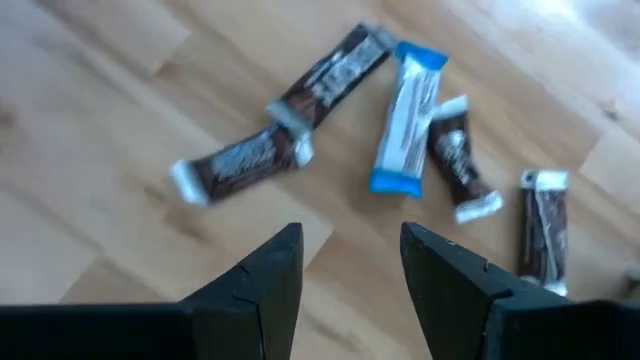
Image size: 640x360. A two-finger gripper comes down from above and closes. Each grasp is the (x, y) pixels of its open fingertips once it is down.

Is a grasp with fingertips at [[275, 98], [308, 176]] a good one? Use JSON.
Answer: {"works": false, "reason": "slips"}

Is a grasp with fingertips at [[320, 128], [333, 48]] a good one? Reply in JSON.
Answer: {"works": false, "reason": "too_narrow"}

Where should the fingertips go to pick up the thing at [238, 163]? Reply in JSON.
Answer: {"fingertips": [[311, 50], [342, 126]]}

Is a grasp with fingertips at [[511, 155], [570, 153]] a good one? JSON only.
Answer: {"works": false, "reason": "misses"}

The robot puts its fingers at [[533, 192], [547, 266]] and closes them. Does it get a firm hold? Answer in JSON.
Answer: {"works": false, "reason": "too_narrow"}

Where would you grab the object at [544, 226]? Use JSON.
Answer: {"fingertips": [[505, 226], [574, 232]]}

